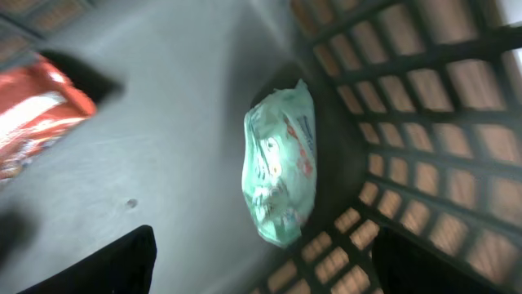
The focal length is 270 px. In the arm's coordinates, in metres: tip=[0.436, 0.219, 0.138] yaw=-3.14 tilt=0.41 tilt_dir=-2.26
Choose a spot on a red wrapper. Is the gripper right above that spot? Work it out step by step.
Red wrapper: at (46, 106)
Going straight down, the gripper lands at: (221, 169)
Offset right in the picture ≈ -0.102 m
Offset up in the picture ≈ 0.047 m
Picture right, in the arm's axes = (cos(yaw), sin(yaw)) = (cos(-3.14), sin(-3.14)) = (-1.000, -0.002)
Picture up, in the arm's axes = (-sin(yaw), cos(yaw)) = (0.002, -1.000)
Move = offset right * picture right + offset up * picture up = -0.102 * (-1.000, -0.002) + 0.047 * (0.002, -1.000) = (0.102, -0.047) m
Target = tip + move = (0.436, 0.219) + (0.102, -0.047) = (0.538, 0.172) m
Length of the move = sqrt(0.102^2 + (-0.047)^2) = 0.112 m
Lined up (within 0.02 m)? 0.112 >= 0.02, so no
